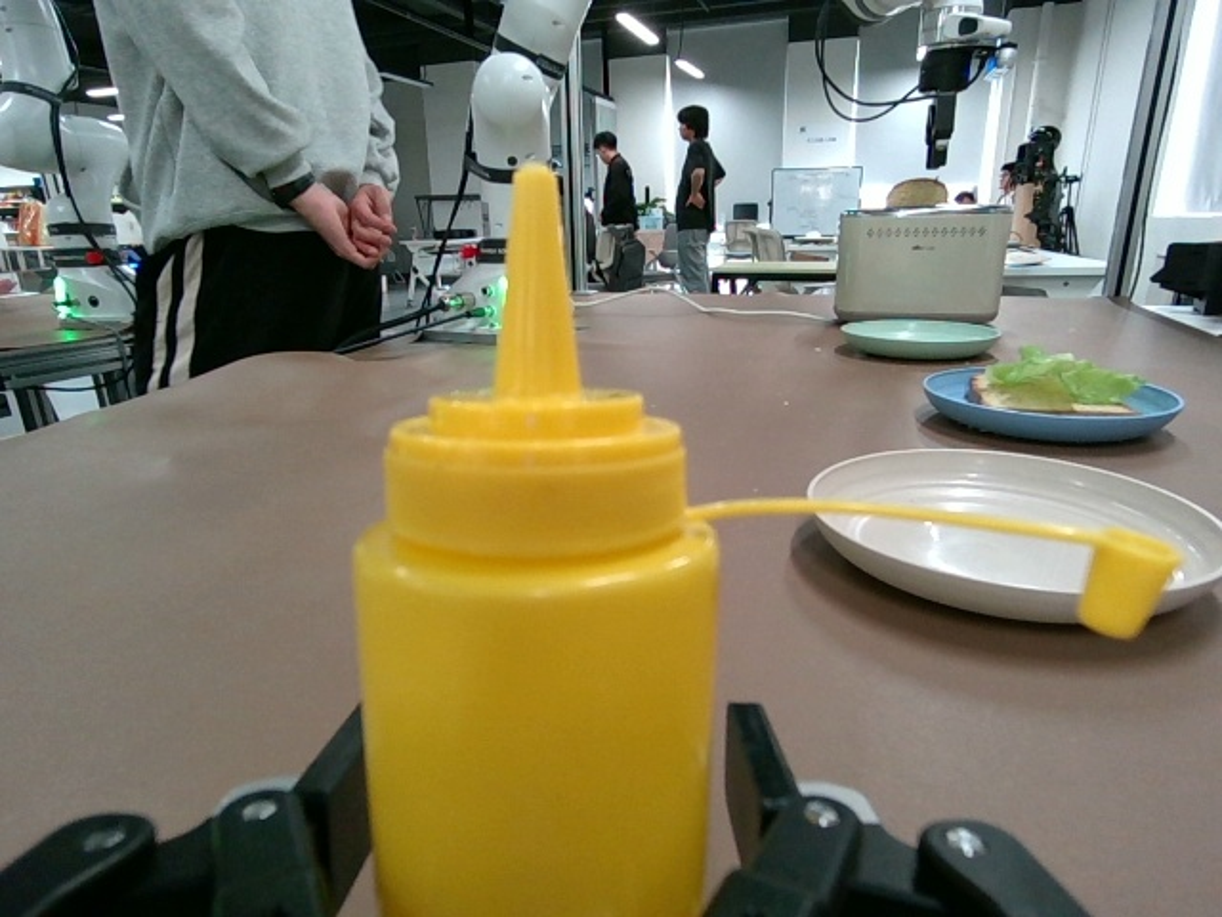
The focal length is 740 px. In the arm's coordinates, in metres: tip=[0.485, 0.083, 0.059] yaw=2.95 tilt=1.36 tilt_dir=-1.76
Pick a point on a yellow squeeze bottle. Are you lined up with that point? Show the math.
Yellow squeeze bottle: at (537, 574)
Going straight down, the gripper lands: below the image
Error right in the image ≈ 0.003 m
Error up in the image ≈ -0.045 m, ignoring height (the point only appears above the landing spot because of the viewpoint)
Image right, in the arm's axes = (cos(yaw), sin(yaw)) = (cos(2.95), sin(2.95)) = (-0.982, 0.190)
Image up, in the arm's axes = (-sin(yaw), cos(yaw)) = (-0.190, -0.982)
Move = error right × image right + error up × image up = 0.003 × (-0.982, 0.190) + (-0.045) × (-0.190, -0.982) = (0.006, 0.045) m
Target = tip + move = (0.485, 0.083) + (0.006, 0.045) = (0.491, 0.128) m
Length of the move = √(0.006² + 0.045²) = 0.045 m
Lined up (within 0.02 m)? 0.045 ≥ 0.02, so no
